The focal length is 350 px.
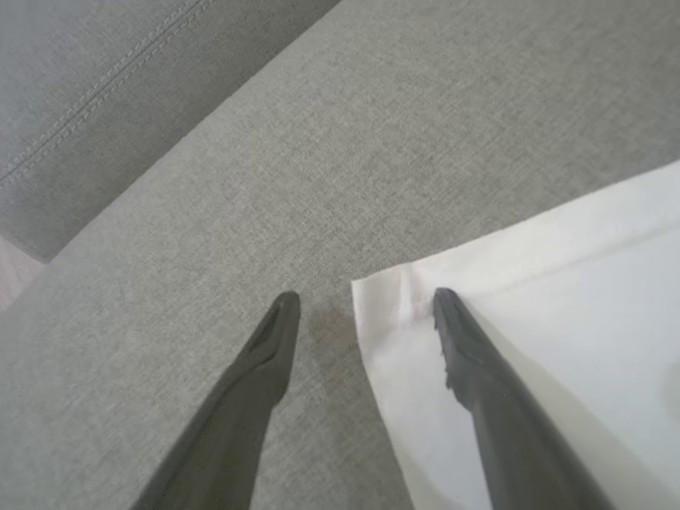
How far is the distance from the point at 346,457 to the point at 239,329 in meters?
0.051

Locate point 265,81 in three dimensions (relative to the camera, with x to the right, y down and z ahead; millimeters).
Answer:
(-34, -81, 167)

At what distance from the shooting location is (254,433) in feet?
0.234

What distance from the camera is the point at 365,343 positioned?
0.324 feet

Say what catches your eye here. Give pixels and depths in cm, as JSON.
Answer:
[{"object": "white sleeve", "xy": [585, 339], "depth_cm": 8.0}, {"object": "bare grey woven sofa cushion", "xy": [408, 127], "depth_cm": 11.8}]

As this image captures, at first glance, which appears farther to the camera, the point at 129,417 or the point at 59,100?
the point at 59,100

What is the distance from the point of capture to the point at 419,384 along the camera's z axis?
90mm

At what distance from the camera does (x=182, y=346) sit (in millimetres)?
119

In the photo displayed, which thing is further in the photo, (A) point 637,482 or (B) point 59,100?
(B) point 59,100

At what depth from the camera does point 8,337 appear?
0.535ft

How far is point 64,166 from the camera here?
0.836 feet

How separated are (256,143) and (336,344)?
89 millimetres

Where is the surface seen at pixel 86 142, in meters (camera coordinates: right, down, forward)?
(-0.178, -0.079, 0.254)

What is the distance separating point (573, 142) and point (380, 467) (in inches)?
4.22

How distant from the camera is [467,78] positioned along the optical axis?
117 mm

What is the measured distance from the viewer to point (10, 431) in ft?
0.445

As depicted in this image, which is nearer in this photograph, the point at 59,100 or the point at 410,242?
the point at 410,242

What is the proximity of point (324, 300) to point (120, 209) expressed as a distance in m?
0.126
